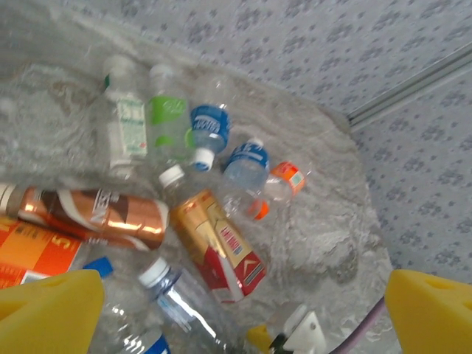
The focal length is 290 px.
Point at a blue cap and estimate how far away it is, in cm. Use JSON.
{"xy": [105, 272], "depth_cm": 28.0}
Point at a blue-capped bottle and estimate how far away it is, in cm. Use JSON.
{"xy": [248, 164], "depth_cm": 42.7}
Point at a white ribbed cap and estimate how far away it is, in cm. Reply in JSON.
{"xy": [5, 188], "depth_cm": 26.6}
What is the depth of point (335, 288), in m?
0.534
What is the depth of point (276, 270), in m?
0.467
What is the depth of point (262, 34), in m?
0.527
